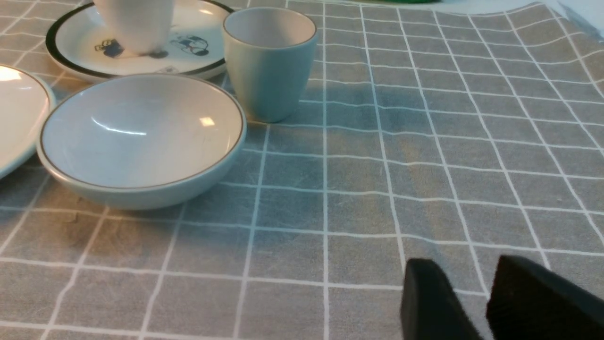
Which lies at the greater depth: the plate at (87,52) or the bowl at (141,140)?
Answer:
the plate
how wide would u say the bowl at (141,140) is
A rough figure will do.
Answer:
13 centimetres
